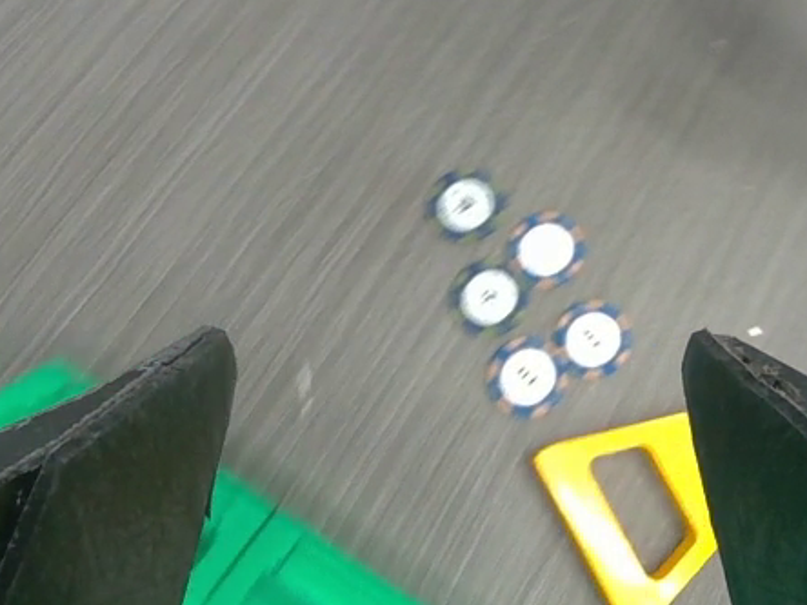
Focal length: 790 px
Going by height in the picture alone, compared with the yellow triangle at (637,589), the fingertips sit higher.
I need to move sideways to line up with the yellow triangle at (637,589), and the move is 3.0 in right.
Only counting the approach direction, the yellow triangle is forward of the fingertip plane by 1.3 in.
